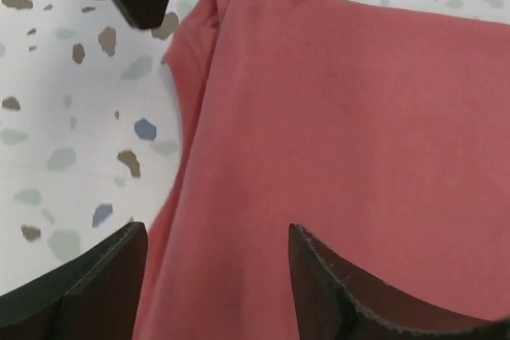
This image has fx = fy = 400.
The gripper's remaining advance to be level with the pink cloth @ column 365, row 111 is 10cm.
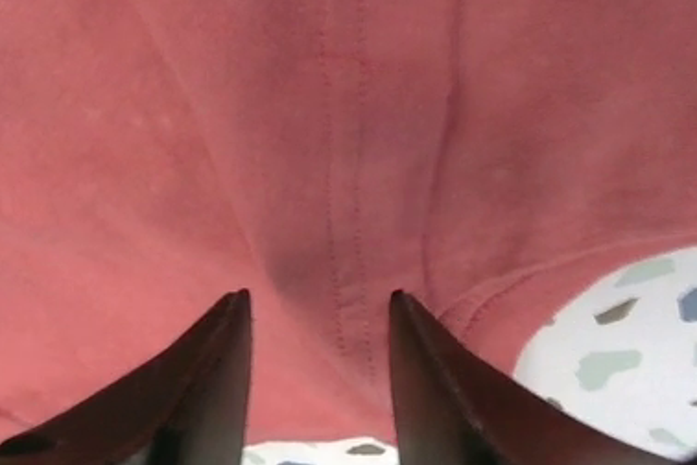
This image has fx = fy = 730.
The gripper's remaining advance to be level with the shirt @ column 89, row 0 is 4cm.
